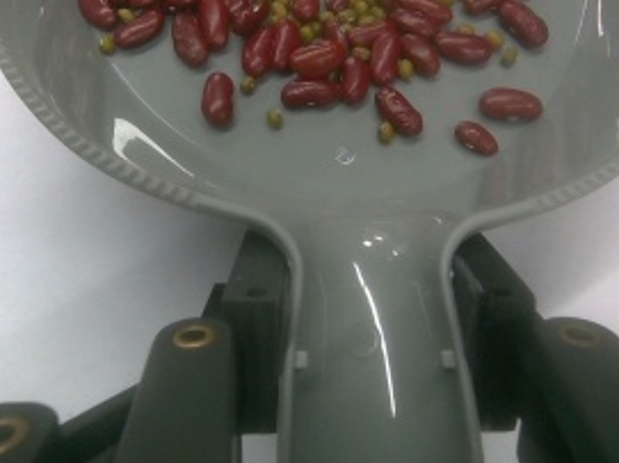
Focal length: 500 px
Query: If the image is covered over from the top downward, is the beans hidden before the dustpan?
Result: Yes.
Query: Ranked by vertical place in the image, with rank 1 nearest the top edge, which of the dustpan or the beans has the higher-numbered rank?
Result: The dustpan.
